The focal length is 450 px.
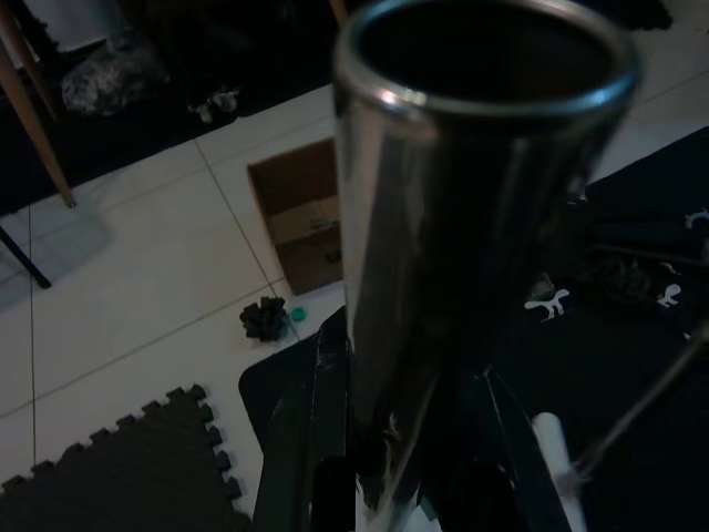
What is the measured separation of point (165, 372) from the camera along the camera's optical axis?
3.120 ft

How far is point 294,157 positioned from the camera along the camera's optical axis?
3.575 ft

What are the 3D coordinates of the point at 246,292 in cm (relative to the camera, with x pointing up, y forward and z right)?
(-5.8, 106.0, -26.9)

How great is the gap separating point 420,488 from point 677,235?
1125 mm

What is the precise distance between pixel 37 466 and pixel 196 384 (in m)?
0.320

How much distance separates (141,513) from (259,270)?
1.797 feet

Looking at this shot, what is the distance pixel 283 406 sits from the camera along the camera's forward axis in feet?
0.225

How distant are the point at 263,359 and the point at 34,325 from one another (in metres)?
0.615

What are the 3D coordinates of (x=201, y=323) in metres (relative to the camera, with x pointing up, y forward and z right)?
(-0.127, 1.022, -0.365)

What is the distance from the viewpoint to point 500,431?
6.5cm

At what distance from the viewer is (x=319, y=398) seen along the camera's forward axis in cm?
6.7

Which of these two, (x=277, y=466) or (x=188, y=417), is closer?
(x=277, y=466)

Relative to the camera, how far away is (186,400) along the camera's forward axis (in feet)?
2.917

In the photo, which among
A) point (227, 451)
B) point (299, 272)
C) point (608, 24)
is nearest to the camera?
point (608, 24)

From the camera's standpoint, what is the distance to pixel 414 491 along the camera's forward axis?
0.075 m

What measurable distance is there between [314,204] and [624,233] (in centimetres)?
74.2

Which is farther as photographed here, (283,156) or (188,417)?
(283,156)

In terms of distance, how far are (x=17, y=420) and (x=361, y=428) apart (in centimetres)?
116.2

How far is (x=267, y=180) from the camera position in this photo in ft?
3.642

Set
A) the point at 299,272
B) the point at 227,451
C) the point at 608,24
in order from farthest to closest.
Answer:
the point at 299,272 > the point at 227,451 > the point at 608,24

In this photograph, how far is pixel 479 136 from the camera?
42 mm

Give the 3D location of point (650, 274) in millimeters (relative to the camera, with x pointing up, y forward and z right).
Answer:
(-14, 930, 609)

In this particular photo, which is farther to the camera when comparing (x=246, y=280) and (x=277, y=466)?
(x=246, y=280)
